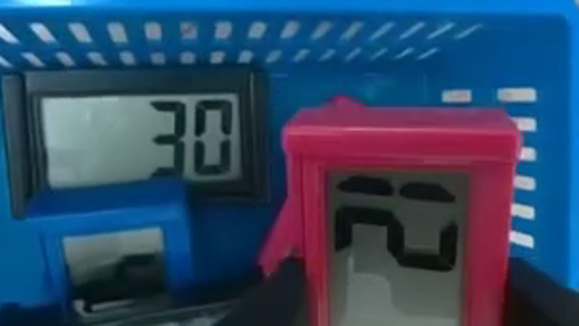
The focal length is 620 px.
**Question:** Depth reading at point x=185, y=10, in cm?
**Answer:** about 11.4 cm

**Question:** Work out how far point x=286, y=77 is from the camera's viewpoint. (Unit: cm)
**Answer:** about 17.2 cm

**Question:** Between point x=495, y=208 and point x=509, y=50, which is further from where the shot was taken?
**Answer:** point x=509, y=50

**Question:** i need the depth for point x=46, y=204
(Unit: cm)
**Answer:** about 14.5 cm

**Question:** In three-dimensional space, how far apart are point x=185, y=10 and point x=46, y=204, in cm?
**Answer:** about 5.9 cm

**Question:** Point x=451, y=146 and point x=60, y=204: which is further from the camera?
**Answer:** point x=60, y=204

